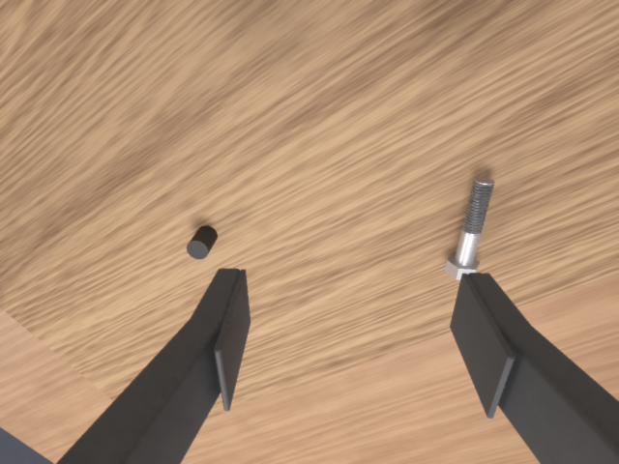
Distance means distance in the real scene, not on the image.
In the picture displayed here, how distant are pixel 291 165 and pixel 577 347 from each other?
0.262 metres

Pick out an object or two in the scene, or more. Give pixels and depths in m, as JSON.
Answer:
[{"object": "bolt", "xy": [471, 230], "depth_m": 0.238}, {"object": "cap", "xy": [202, 242], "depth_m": 0.254}]

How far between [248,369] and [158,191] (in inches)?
6.95

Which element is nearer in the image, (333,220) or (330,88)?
(330,88)

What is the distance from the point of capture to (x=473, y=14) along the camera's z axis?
0.640 ft

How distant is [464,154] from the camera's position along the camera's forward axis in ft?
0.755

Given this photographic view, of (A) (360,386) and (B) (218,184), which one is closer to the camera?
(B) (218,184)

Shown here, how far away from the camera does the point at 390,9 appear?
7.77 inches

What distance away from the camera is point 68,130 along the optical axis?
246 millimetres

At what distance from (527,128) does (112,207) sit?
0.894 ft

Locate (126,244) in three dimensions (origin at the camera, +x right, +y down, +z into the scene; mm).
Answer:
(-137, 9, 286)

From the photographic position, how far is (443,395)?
0.337 metres

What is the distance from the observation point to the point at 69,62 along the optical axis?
22.5 cm

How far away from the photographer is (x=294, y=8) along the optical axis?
0.659 feet

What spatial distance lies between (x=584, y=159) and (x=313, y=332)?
21.9 cm

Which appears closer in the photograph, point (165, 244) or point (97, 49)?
point (97, 49)

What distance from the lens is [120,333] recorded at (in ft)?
1.092

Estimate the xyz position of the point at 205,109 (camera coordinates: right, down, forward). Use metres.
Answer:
(-0.063, -0.074, 0.231)
